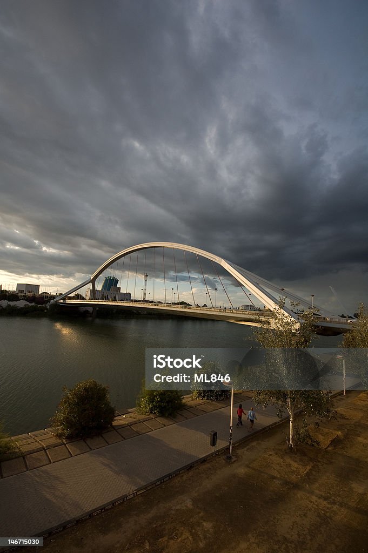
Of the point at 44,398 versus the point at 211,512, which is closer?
the point at 211,512

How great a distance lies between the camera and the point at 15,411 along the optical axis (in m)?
13.1

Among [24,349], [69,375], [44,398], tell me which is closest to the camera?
[44,398]

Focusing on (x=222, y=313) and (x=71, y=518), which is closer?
(x=71, y=518)

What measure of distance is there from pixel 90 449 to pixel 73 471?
1.19 m

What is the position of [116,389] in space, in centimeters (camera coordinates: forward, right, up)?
(1681, -459, -770)

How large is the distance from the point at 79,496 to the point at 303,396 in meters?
7.34

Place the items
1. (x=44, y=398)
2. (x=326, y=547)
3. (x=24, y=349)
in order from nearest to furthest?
(x=326, y=547) → (x=44, y=398) → (x=24, y=349)

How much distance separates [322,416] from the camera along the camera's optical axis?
8.73 meters

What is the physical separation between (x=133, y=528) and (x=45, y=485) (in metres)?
2.73

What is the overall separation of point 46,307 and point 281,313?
7992 centimetres

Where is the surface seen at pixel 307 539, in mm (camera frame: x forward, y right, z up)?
(5387, 2695, -5725)

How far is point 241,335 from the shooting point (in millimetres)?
56562

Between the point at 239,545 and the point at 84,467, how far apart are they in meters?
4.59

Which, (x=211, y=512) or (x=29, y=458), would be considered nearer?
(x=211, y=512)

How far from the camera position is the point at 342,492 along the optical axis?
6887 millimetres

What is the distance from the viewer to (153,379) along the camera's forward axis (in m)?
13.3

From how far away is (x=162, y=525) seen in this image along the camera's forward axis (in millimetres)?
5480

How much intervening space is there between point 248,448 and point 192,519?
13.1 feet

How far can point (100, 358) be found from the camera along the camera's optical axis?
2611 cm

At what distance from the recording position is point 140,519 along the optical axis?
5.63 m

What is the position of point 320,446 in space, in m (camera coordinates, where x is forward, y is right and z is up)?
(9.25, 5.09, -6.36)

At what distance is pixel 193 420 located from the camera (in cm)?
1083
